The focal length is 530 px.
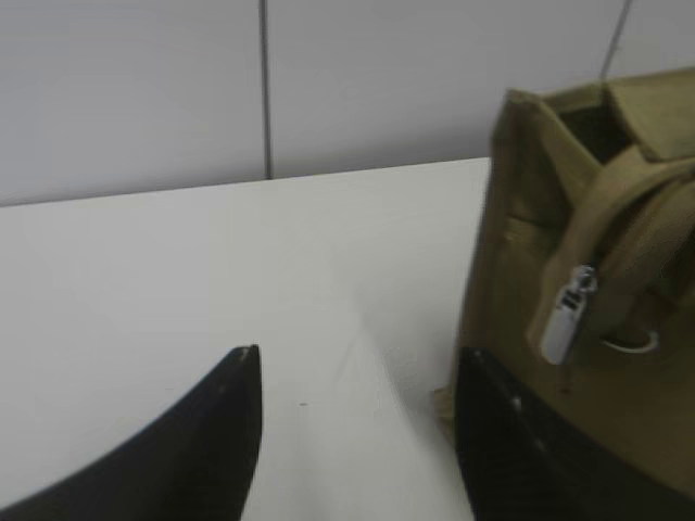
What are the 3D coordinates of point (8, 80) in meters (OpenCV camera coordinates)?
(-0.269, -0.129, 0.422)

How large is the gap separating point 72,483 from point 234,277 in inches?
13.77

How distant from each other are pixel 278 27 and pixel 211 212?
0.176 m

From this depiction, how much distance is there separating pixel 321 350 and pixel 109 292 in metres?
0.164

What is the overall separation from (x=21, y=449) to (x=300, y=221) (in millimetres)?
269

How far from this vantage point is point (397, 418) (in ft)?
1.033

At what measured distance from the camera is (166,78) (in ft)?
1.547

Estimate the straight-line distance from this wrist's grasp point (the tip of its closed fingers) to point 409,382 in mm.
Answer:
230

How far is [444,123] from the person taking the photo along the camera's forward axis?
0.596 m

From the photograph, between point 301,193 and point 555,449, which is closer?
point 555,449

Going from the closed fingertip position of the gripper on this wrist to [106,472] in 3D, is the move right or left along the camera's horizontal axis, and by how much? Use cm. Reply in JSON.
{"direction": "left", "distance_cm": 3.5}

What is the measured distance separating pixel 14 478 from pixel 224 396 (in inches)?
9.69

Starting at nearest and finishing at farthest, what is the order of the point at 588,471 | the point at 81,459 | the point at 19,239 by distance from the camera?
1. the point at 588,471
2. the point at 81,459
3. the point at 19,239

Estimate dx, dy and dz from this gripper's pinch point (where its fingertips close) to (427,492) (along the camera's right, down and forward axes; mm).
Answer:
(37, 94, 156)

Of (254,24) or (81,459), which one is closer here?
(81,459)

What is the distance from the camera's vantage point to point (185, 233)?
45.2cm

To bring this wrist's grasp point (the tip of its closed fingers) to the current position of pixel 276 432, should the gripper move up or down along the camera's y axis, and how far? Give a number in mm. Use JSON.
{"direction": "down", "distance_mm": 73}

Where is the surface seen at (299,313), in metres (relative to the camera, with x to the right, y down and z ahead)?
(-0.038, 0.049, 0.389)

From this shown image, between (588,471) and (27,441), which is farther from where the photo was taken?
(27,441)

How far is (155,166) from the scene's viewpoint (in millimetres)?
512

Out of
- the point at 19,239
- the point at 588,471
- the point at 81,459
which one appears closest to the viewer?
the point at 588,471

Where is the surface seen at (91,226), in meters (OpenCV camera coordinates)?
(-0.218, -0.016, 0.452)

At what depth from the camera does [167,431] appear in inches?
3.25

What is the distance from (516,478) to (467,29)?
0.530m

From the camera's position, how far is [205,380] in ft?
0.327

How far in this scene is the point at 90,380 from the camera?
0.325 m

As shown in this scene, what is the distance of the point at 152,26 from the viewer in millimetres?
441
